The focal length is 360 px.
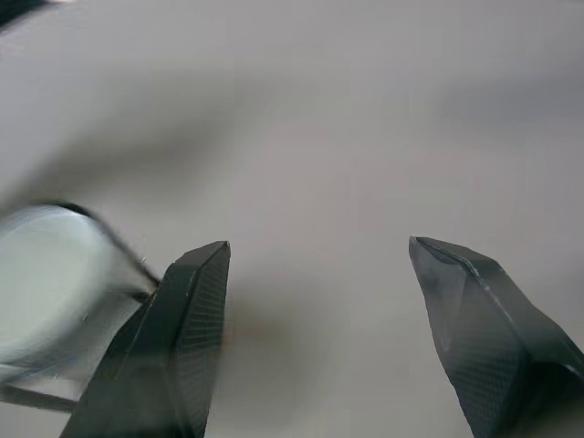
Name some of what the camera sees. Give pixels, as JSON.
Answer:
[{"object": "cups", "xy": [46, 284]}]

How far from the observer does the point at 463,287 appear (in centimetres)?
7.4

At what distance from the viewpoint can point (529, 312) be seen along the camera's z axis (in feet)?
0.206

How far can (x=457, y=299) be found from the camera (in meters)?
0.076

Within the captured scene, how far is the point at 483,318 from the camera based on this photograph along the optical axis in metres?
0.067

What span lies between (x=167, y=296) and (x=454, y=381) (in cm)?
6.3

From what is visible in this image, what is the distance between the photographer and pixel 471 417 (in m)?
0.072

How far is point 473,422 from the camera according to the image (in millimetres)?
72

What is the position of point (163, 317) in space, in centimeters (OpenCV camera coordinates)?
(-2.2, 1.7, 6.4)

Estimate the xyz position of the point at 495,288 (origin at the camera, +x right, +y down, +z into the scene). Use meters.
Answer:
(0.039, 0.013, 0.067)

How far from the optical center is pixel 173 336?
0.061 meters

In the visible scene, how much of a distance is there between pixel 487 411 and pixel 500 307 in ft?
0.067

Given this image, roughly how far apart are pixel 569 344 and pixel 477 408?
0.022m

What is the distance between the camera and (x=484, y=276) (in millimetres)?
70
